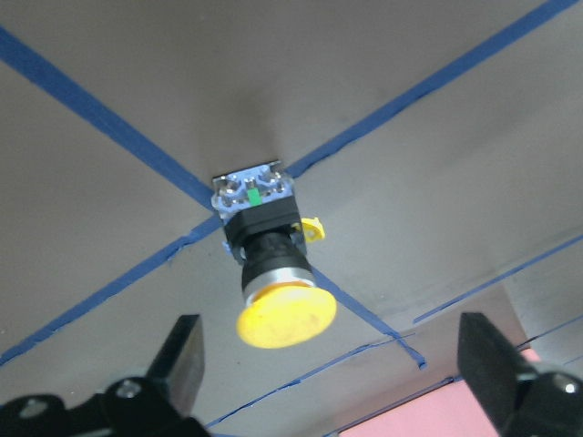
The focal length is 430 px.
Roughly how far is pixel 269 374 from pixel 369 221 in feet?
0.692

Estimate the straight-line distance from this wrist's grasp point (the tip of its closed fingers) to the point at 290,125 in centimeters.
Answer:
8.6

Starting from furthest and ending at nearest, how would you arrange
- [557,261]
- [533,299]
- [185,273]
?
[533,299] > [557,261] > [185,273]

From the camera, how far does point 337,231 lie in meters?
0.258

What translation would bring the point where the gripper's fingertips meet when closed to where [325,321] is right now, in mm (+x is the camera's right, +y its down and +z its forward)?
(-1, 2, 8)

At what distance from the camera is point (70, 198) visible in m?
0.187

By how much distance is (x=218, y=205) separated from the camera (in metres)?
0.186

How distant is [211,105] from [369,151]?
3.27 inches

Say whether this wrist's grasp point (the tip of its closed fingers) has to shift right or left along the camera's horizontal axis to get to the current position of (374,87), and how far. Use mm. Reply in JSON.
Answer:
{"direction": "right", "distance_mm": 22}

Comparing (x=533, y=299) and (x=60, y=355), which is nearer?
(x=60, y=355)

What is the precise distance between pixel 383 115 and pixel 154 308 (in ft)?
0.595

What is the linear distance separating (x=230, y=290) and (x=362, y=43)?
0.566ft

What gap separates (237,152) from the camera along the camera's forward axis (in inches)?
7.59

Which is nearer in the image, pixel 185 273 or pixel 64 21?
pixel 64 21

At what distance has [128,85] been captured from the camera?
156mm

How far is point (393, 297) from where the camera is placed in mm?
343

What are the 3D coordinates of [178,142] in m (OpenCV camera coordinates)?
(-0.051, -0.032, 0.181)

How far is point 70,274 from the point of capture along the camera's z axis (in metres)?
0.224

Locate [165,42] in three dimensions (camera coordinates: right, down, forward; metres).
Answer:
(-0.046, -0.061, 0.148)

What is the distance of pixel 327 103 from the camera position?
18.5cm

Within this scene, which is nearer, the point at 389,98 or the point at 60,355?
the point at 389,98

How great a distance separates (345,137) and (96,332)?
0.201m

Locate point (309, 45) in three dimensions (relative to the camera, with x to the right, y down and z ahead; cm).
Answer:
(0.4, -6.6, 16.3)

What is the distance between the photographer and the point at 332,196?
0.232 metres

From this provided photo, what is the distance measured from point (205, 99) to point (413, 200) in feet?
0.460

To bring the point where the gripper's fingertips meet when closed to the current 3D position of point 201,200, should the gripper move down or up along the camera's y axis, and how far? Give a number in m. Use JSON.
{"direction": "up", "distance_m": 0.047}

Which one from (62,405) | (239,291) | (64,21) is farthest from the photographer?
(239,291)
